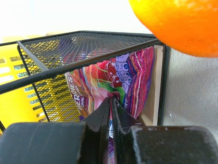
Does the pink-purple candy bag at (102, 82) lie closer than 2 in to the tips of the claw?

Yes.

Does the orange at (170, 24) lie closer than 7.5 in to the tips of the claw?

Yes.

